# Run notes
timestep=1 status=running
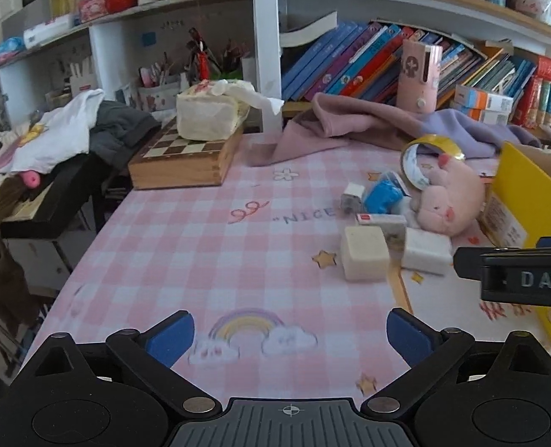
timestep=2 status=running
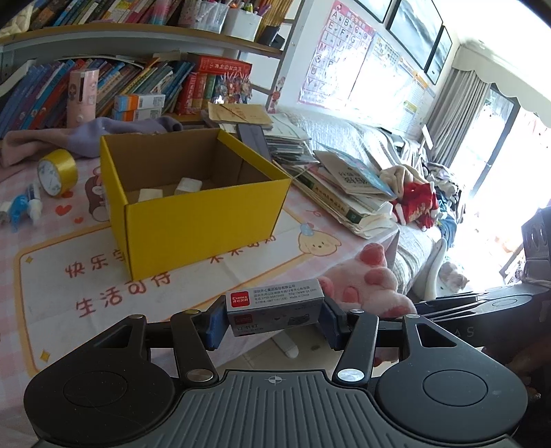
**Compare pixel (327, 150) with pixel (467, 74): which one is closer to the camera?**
pixel (327, 150)

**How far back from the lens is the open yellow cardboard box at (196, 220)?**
approx. 30.0 cm

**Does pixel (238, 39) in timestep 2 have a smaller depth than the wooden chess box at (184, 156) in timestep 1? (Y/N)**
N

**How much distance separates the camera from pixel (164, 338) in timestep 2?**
approx. 8.4 cm

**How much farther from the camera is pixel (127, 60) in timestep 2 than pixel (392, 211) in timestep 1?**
14.5 cm

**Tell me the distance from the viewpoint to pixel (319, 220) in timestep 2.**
approx. 55.0 cm

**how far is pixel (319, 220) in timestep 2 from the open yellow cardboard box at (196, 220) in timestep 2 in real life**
approx. 31.5 cm

